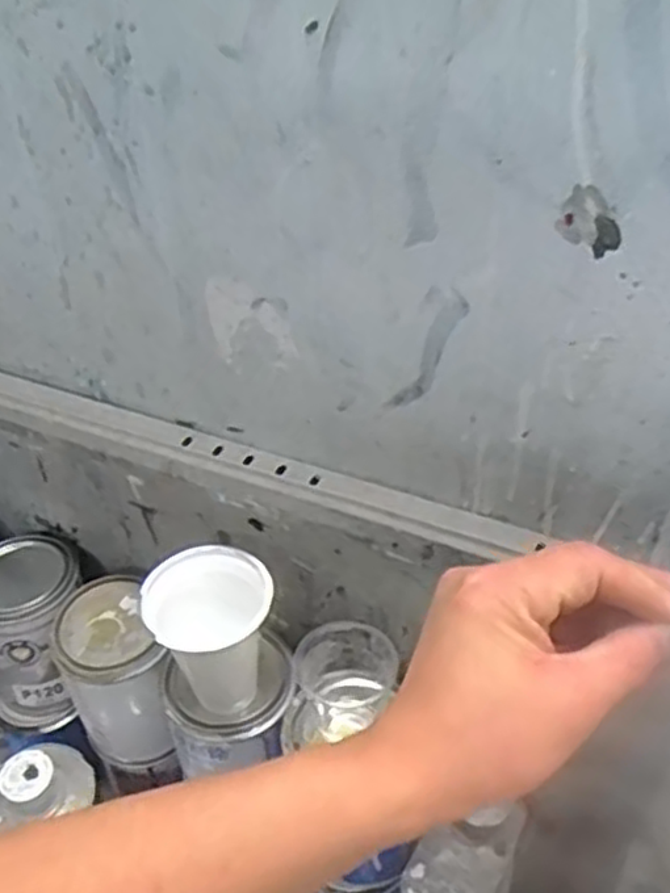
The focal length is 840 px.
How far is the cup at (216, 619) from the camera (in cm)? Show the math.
Opposite edges: (217, 544), (217, 715)
Physical span ≈ 12.5 cm
Apparent span = 715 − 544 = 171 px
Depth = focal length × physical span / apparent span = 840 × 12.5 / 171 = 61.4 cm
